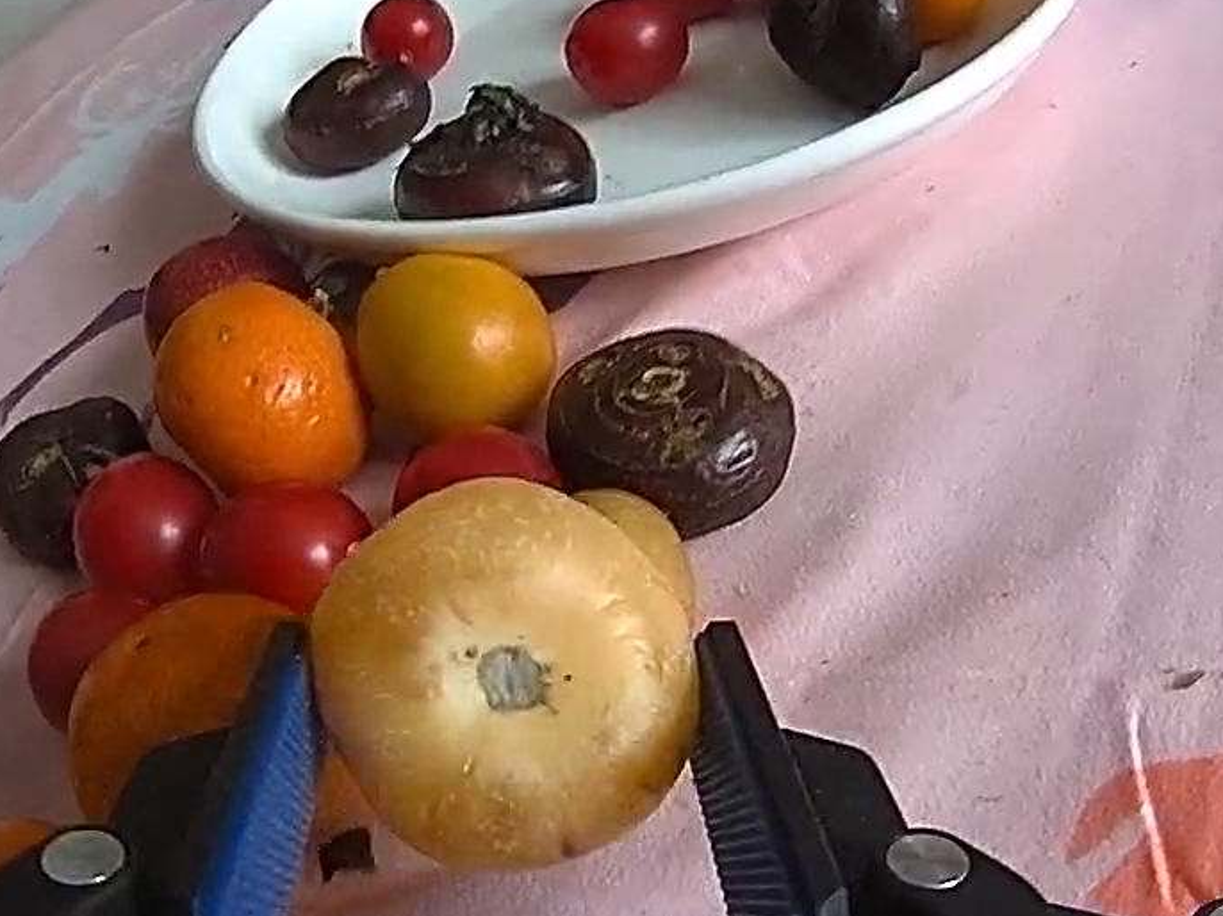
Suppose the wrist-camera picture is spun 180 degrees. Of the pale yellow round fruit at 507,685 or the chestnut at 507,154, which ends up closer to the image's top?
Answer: The pale yellow round fruit.
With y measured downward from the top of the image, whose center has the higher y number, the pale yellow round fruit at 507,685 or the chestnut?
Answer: The pale yellow round fruit.
